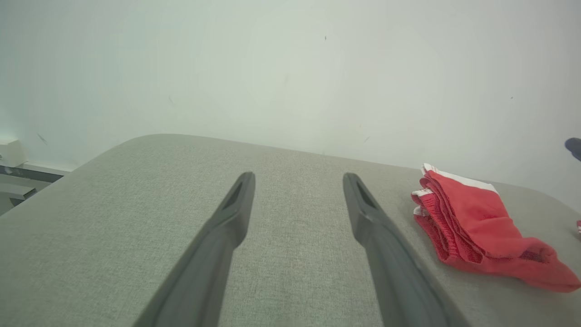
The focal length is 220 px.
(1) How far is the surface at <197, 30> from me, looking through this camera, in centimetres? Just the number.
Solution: 54.9
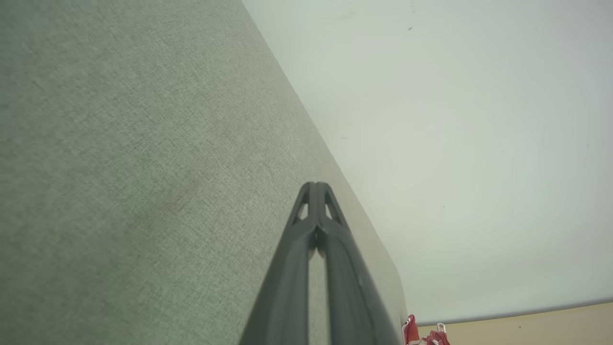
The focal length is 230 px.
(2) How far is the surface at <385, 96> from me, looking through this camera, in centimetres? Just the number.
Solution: 59.3
